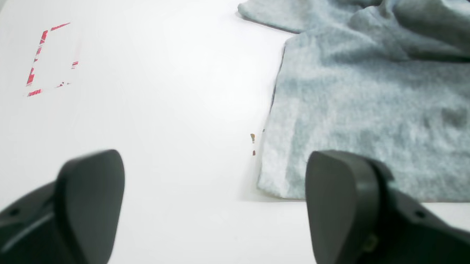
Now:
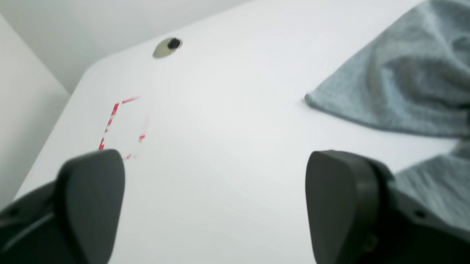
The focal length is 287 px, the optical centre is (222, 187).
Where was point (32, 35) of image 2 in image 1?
out of view
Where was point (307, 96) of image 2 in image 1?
[240, 7]
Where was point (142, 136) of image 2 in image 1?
[74, 63]
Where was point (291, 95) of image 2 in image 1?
[224, 6]
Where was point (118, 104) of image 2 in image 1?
[47, 31]
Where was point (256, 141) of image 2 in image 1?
[190, 56]
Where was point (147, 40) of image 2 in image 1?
out of view
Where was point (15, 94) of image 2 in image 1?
out of view
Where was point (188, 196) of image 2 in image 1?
[124, 115]
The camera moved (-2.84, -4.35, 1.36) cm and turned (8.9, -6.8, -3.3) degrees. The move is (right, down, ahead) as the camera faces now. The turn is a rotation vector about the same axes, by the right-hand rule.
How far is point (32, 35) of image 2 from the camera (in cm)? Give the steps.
Same point in image 1: out of view, so can't triangulate
Depth ≈ 70.9 cm
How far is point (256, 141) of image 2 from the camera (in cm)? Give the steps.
Same point in image 1: (190, 56)
Lens distortion: small
Without the rotation = (190, 56) rotated by (-8.9, 6.8, 3.3) degrees = (231, 107)
Disparity in y = 107 - 141 = -34 px
Pixels from centre = 107 - 187 = -80 px
Depth = (focal length × move down - pixels from centre × move ahead) / disparity = (287 × (-4.35) - (-80) × 1.36) / (-34) = (-1248.45 - (-108.8)) / (-34) = -1139.65 / (-34) = 33.5 cm
